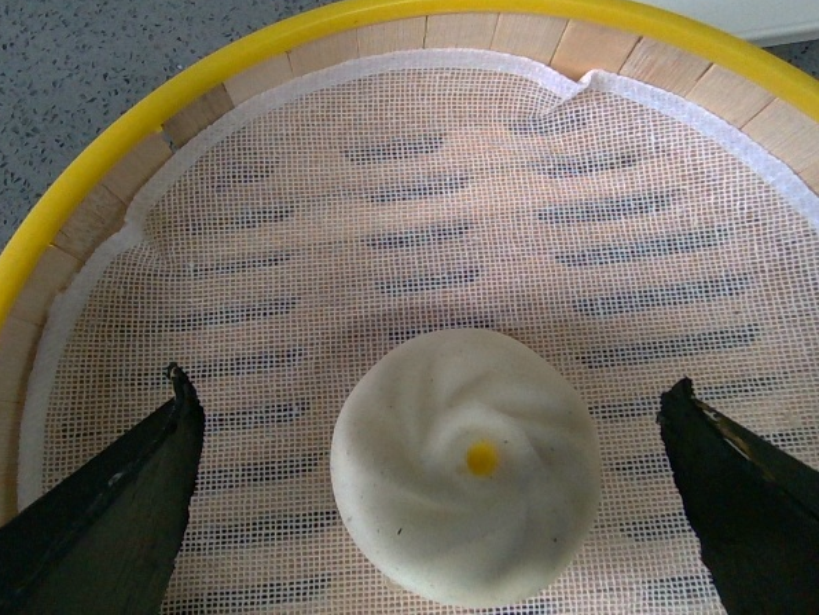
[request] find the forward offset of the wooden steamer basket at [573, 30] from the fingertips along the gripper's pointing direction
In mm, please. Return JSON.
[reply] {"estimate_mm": 67}
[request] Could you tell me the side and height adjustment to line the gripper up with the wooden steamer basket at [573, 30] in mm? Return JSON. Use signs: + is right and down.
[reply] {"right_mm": 38, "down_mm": -58}
